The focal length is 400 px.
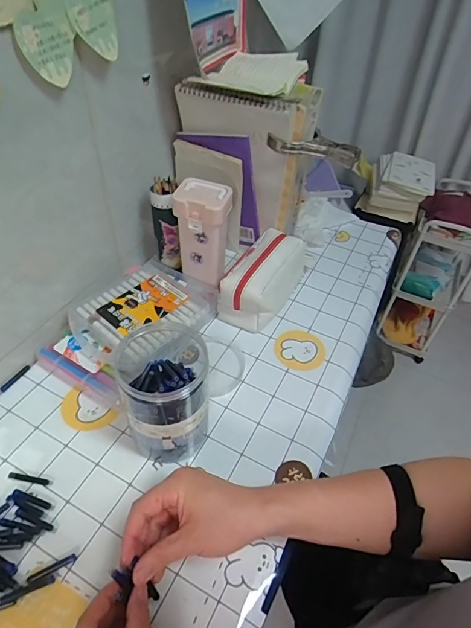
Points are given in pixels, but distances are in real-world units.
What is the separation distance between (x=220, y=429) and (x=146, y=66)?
0.521 metres

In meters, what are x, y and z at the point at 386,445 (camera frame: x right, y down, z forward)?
(0.588, 0.511, 1.549)

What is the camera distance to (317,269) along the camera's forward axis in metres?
0.786

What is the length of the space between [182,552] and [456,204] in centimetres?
146.1

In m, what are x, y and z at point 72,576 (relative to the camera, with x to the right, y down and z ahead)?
(-0.164, 0.265, 0.402)

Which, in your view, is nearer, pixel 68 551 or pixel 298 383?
pixel 68 551

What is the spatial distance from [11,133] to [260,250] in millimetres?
375

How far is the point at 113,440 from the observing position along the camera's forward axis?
50.5 centimetres

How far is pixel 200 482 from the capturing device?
0.392 metres

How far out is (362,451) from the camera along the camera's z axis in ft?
4.968

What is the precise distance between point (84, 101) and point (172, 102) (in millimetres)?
196

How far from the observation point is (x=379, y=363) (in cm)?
83.5

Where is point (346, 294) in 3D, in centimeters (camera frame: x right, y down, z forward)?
(20.6, -3.7, 74.1)

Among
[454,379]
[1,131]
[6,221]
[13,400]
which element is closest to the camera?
[1,131]

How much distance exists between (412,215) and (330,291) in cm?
77.5

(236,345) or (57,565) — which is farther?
(236,345)

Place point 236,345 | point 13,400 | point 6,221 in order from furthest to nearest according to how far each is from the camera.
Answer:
point 236,345
point 13,400
point 6,221

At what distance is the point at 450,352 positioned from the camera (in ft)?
5.698

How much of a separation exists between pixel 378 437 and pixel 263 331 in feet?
3.691

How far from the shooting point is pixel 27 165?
1.513 ft

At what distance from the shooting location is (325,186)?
44.39 inches

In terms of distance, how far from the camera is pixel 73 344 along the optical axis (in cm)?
57.1

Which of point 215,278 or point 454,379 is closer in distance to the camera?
point 215,278
